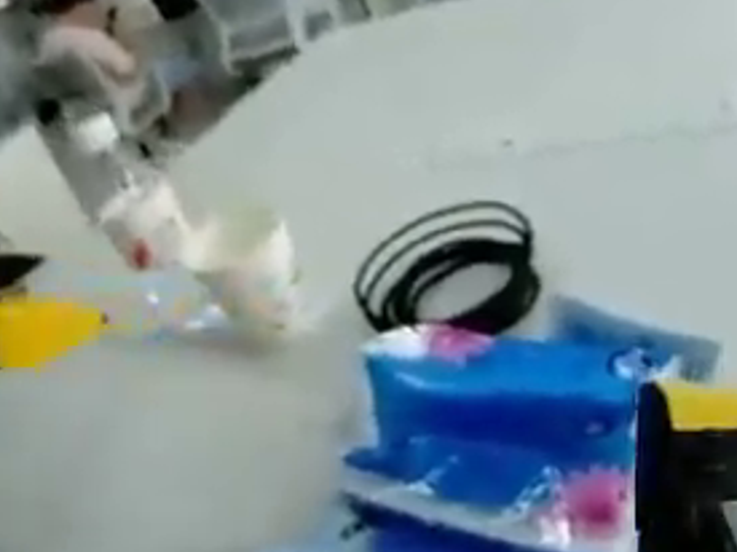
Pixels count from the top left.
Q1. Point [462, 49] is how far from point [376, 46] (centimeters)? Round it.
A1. 22 centimetres

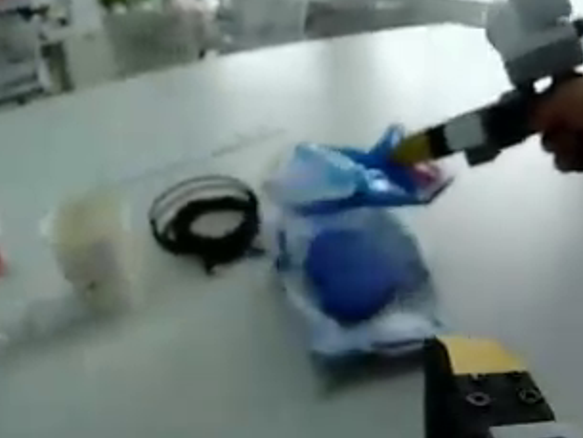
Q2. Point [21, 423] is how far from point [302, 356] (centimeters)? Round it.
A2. 20 centimetres

